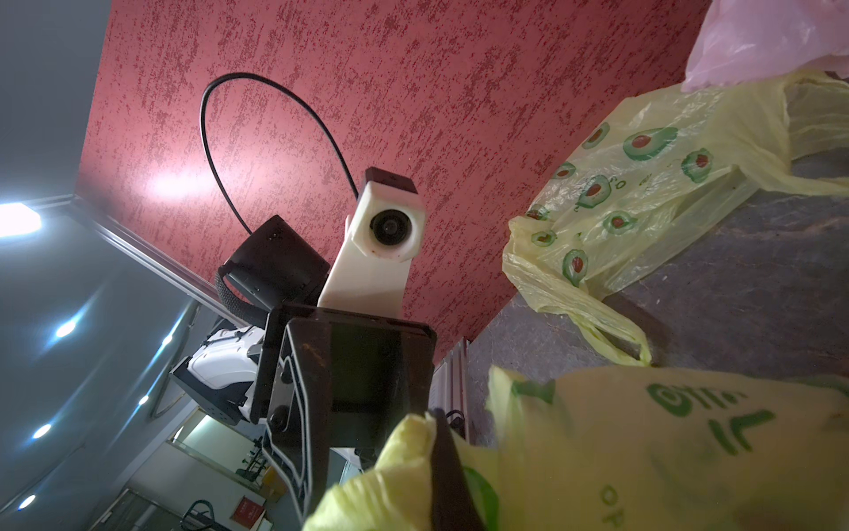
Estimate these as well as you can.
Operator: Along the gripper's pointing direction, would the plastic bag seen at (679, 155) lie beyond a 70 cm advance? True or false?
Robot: False
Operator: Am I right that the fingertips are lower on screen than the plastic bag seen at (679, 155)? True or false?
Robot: True
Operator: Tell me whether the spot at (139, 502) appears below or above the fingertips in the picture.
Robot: Below
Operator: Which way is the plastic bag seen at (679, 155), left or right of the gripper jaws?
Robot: Right
